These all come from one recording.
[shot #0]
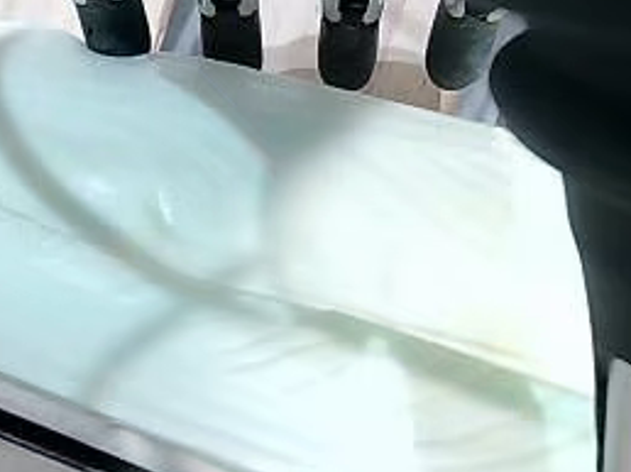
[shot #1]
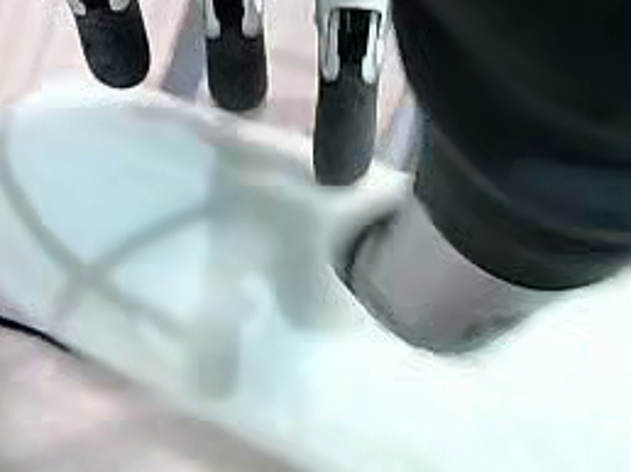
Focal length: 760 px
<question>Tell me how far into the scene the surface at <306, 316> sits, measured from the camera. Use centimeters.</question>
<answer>~17.3 cm.</answer>
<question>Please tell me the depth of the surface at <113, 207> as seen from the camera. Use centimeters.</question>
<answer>~18.0 cm.</answer>
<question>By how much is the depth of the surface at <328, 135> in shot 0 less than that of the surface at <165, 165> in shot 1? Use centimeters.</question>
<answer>5.3 cm.</answer>
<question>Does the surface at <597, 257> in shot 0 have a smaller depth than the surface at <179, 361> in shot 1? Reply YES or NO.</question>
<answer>YES.</answer>
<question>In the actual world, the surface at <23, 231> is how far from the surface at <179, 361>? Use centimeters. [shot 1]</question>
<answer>~4.8 cm.</answer>
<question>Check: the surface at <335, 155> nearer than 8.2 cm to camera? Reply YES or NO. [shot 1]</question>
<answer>NO.</answer>
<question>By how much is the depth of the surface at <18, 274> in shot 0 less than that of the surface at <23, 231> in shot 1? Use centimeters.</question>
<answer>4.5 cm.</answer>
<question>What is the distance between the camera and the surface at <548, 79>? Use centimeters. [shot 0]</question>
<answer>~6.3 cm.</answer>
